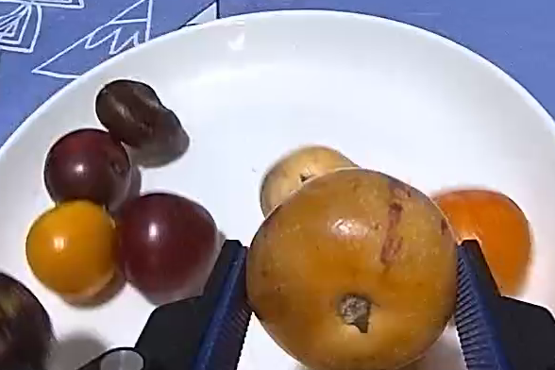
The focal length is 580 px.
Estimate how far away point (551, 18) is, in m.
0.33
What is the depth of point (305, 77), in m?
0.29
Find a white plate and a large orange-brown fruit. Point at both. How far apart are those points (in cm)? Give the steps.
White plate: at (384, 92), depth ≈ 27.4 cm
Large orange-brown fruit: at (352, 263), depth ≈ 10.5 cm
Gap in the image plane ≈ 3.9 cm
Depth gap = 27.4 − 10.5 = 16.9 cm
Straight-line distance = √(gap in the image plane² + depth gap²) = √(3.9² + 16.9²) = 17.3 cm
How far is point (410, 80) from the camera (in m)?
0.27
